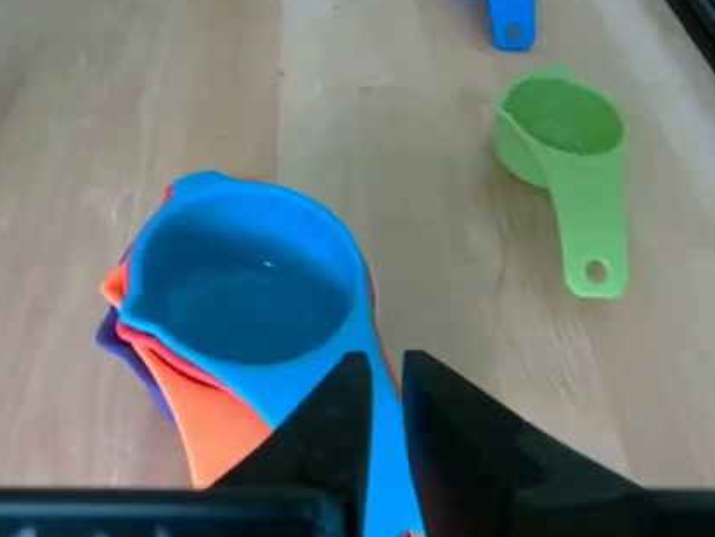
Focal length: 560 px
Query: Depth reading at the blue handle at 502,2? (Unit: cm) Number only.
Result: 38.2
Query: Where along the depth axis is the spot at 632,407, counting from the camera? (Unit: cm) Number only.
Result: 23.7
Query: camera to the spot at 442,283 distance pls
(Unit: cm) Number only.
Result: 25.9
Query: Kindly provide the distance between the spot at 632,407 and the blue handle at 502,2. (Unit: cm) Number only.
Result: 27.7
